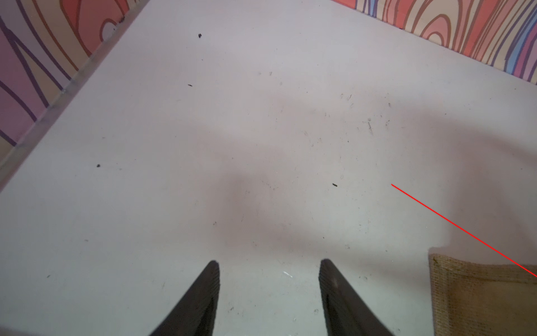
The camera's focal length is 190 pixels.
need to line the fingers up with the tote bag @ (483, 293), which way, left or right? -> right
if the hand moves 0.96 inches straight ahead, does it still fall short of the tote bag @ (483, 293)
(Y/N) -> Y
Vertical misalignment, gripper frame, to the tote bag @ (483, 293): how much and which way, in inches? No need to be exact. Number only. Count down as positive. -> +4
